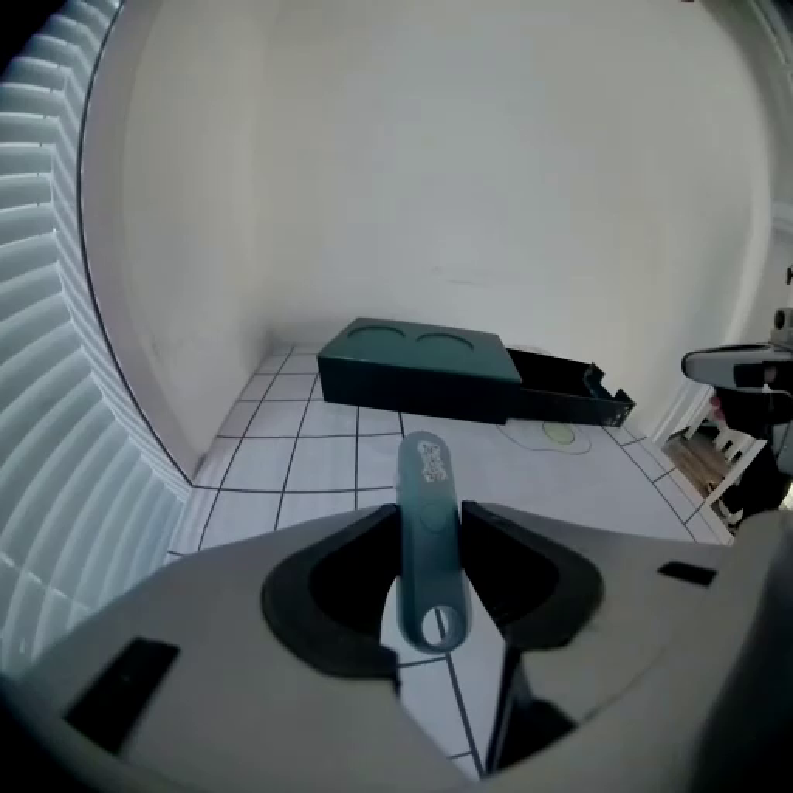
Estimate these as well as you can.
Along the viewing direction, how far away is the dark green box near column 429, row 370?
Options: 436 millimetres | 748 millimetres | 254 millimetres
254 millimetres
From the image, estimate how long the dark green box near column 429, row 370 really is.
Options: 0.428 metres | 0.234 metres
0.234 metres
